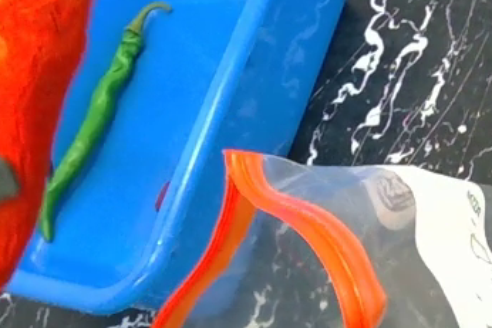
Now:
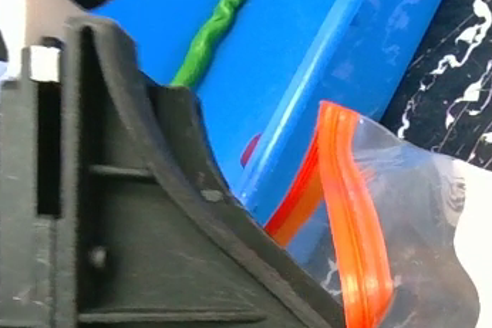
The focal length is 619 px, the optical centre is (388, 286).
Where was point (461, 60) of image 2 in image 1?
[359, 87]
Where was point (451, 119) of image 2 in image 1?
[356, 145]
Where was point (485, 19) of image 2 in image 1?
[377, 46]
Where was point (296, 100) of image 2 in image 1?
[201, 143]
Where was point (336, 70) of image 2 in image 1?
[241, 108]
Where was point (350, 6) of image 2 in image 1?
[243, 48]
